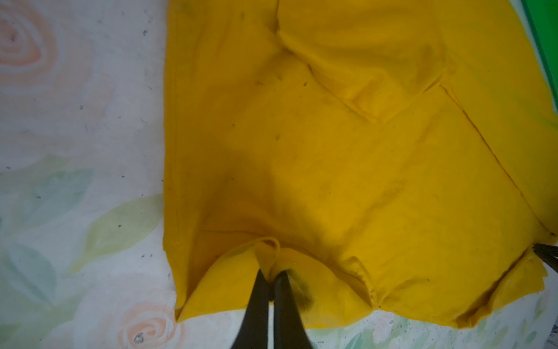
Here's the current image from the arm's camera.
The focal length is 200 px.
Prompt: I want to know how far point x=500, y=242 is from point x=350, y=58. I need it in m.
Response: 0.338 meters

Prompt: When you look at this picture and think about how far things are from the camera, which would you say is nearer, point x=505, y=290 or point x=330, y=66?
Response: point x=330, y=66

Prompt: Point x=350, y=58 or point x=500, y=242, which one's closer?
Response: point x=350, y=58

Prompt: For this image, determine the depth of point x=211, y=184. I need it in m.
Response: 0.132 meters

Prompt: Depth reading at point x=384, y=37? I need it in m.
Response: 0.143 meters

